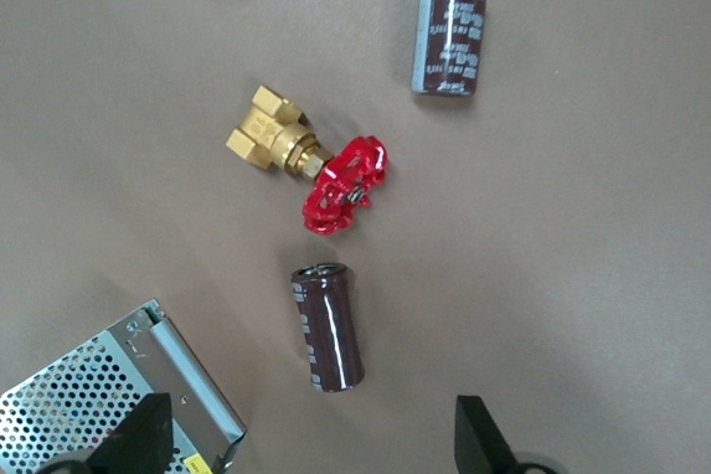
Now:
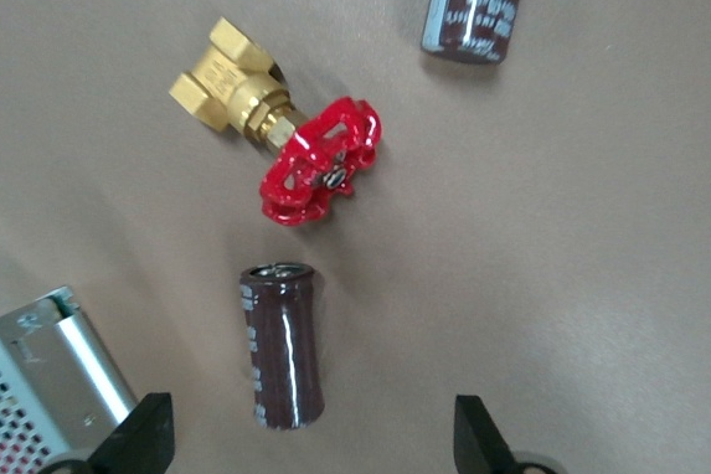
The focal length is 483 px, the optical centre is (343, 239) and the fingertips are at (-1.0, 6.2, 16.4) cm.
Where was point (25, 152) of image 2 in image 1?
[113, 198]
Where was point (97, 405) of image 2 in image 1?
[188, 387]
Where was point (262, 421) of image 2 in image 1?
[318, 386]
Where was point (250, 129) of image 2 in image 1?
[289, 166]
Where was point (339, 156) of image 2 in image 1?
[358, 180]
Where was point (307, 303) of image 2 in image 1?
[343, 292]
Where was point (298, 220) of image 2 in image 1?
[331, 230]
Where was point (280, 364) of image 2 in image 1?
[328, 341]
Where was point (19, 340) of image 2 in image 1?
[129, 341]
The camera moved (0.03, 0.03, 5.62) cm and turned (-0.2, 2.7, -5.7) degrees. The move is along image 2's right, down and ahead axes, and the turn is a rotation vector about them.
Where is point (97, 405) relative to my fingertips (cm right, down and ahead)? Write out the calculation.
In image 1: (188, 387)
Lens distortion: small
Without the rotation = (188, 387) rotated by (0.2, -2.7, 5.7) degrees = (149, 370)
Shift in x = 149 − 97 = 52 px
Pixels from centre = 149 − 343 = -194 px
Depth = (focal length × move right − pixels from centre × move ahead) ÷ shift = (483 × 0.03 − (-194) × 5.62) ÷ 52 = (14.49 − (-1090.28)) ÷ 52 = 1104.77 ÷ 52 = 21.2 cm
Right of the camera ≈ -11.0 cm
Down from the camera ≈ 7.3 cm
From the fingertips = (right, down, depth) − fingertips = (-11.0, 7.3, 21.2) − (-1.0, 6.2, 16.4) = (-10.0, 1.1, 4.8) cm
Between the fingers? no
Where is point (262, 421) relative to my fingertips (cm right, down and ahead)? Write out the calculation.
In image 1: (318, 386)
Lens distortion: small
Without the rotation = (318, 386) rotated by (0.2, -2.7, 5.7) degrees = (281, 380)
Shift in y = 380 − 421 = -41 px
Pixels from centre = 380 − 239 = 141 px
Depth = (focal length × move down − pixels from centre × move ahead) ÷ shift = (483 × 0.03 − 141 × 5.62) ÷ (-41) = (14.49 − 792.42) ÷ (-41) = -777.93 ÷ (-41) = 19.0 cm
Right of the camera = (x − centre x) × depth ÷ focal length = (262 − 343) × 19.0 ÷ 483 = -3.2 cm
Down from the camera = (y − centre y) × depth ÷ focal length = (421 − 239) × 19.0 ÷ 483 = 7.2 cm
From the fingertips = (right, down, depth) − fingertips = (-3.2, 7.2, 19.0) − (-1.0, 6.2, 16.4) = (-2.2, 1.0, 2.6) cm
Between the fingers? no
